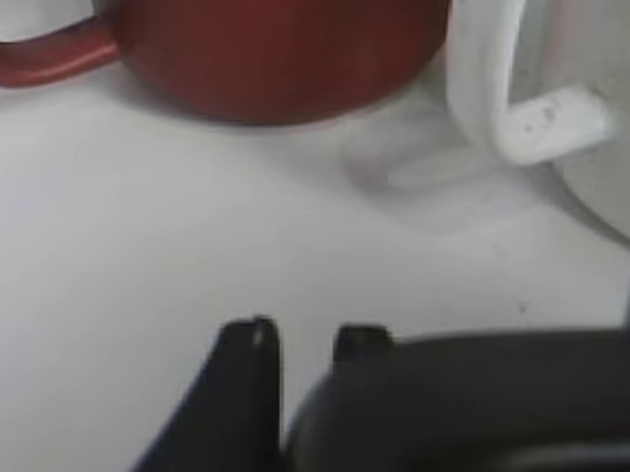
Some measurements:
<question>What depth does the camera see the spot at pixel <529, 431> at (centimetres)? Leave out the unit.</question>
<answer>7.5</answer>
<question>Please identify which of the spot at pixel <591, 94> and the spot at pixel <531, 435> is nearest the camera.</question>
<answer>spot at pixel <531, 435></answer>
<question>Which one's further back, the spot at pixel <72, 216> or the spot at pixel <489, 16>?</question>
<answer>spot at pixel <72, 216></answer>
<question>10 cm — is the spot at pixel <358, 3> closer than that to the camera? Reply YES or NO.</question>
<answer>NO</answer>
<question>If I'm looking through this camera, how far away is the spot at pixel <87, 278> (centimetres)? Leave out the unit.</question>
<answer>20.4</answer>
